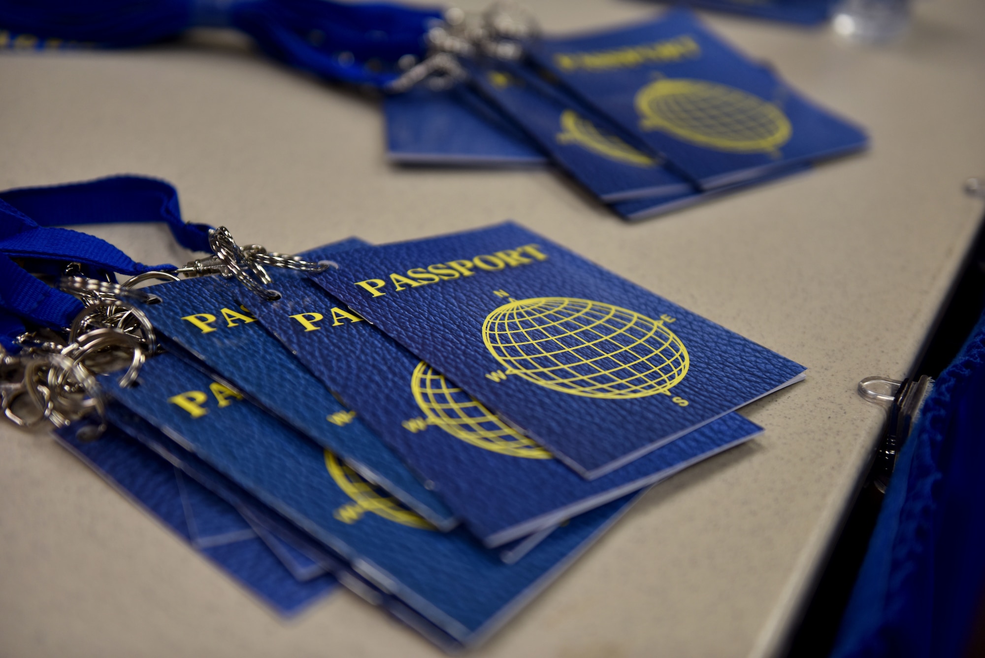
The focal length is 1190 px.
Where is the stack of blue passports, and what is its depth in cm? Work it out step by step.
Pixel: (410, 439)
Endpoints: (74, 451), (801, 374)
Size in pixels = √((801 - 74)² + (451 - 374)²) = 731 px
True size ≈ 17.2 cm
Distance from the camera = focal length · true size / size in pixels = 1190 · 17.2 / 731 = 28.0 cm
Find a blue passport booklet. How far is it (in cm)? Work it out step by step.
Pixel: (357, 507)
Endpoints: (101, 381), (531, 594)
Size in pixels = √((531 - 101)² + (594 - 381)²) = 480 px
True size ≈ 10.4 cm
Distance from the camera = focal length · true size / size in pixels = 1190 · 10.4 / 480 = 25.8 cm
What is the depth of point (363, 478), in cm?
26.7
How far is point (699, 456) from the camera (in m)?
0.282
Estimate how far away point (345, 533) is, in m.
0.253
